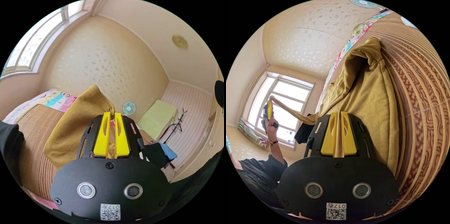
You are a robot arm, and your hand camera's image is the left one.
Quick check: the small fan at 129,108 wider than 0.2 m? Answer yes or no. Yes.
